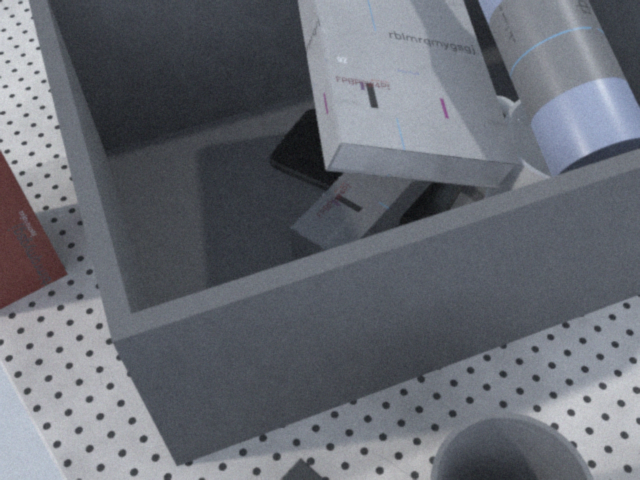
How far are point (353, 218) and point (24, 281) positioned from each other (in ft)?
0.81

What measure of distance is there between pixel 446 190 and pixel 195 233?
0.20 metres

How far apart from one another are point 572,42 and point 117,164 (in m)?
0.38

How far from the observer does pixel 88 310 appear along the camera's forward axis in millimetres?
547

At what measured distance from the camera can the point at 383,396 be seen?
1.651 ft

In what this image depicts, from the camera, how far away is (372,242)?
37.0 cm

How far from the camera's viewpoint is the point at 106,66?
571 millimetres

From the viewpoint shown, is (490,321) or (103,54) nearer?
(490,321)

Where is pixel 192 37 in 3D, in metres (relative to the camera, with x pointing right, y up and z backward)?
(-0.100, 0.159, -0.579)

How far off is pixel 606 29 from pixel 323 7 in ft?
0.70

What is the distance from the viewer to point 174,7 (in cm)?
55.3

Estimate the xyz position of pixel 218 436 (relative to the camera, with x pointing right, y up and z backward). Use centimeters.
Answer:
(-6.4, -12.4, -46.5)

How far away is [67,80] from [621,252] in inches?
14.24

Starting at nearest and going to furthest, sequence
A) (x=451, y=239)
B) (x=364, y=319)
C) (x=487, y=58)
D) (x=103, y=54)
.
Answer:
(x=451, y=239) < (x=364, y=319) < (x=103, y=54) < (x=487, y=58)

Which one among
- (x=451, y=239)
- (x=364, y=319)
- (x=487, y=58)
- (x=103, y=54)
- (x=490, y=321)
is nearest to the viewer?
(x=451, y=239)

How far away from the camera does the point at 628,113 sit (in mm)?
419

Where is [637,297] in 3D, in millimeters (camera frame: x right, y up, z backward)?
(234, -42, -545)

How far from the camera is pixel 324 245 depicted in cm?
52.6

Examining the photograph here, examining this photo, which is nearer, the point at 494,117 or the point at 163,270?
the point at 494,117

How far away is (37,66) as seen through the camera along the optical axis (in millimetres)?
707

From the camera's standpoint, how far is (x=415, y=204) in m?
0.59

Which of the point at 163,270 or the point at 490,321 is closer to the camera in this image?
the point at 490,321

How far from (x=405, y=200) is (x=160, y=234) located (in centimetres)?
19.4
